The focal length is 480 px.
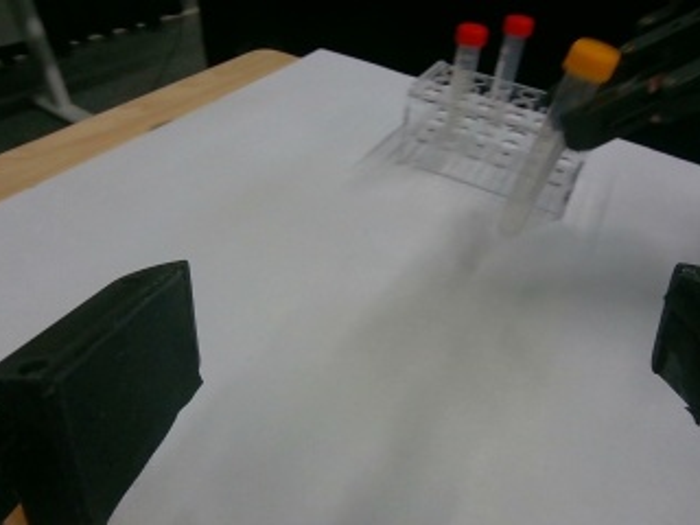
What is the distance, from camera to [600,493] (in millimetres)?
228

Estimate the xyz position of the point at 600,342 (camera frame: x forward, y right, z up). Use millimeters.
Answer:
(297, 163, -52)

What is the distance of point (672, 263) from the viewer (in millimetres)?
359

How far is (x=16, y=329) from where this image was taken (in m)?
0.29

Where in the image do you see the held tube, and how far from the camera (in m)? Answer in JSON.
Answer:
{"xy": [561, 112], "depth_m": 0.224}

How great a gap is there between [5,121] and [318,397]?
1.86 m

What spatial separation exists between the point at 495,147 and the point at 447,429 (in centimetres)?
25.0

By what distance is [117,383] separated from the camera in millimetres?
68

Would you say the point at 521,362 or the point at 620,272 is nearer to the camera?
the point at 521,362

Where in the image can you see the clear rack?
[486, 143]

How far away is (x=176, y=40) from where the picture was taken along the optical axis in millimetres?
2284

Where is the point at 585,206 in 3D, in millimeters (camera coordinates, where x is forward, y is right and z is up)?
(408, 209, 49)

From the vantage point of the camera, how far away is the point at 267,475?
0.23 m

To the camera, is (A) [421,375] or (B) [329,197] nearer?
(A) [421,375]

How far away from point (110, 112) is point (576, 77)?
47.8cm

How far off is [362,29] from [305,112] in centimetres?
79.8

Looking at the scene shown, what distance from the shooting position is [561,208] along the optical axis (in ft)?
1.27

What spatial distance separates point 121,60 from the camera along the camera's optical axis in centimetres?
207.9

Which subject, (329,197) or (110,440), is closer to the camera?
(110,440)
